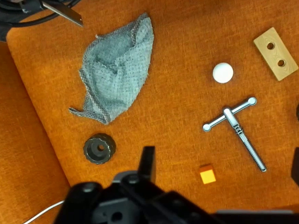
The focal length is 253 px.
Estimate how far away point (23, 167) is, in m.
0.512
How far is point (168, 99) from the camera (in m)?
0.488
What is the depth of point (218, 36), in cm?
44.6
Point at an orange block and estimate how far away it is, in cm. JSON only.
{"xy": [207, 174], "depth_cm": 49.6}
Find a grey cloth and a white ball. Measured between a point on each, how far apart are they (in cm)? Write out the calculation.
Grey cloth: at (116, 68), depth ≈ 46.5 cm
White ball: at (223, 72), depth ≈ 43.5 cm
Gap in the image plane ≈ 19.2 cm
Depth gap = 46.5 - 43.5 = 3.0 cm
Total distance = √(gap in the image plane² + depth gap²) = √(19.2² + 3.0²) = 19.4 cm
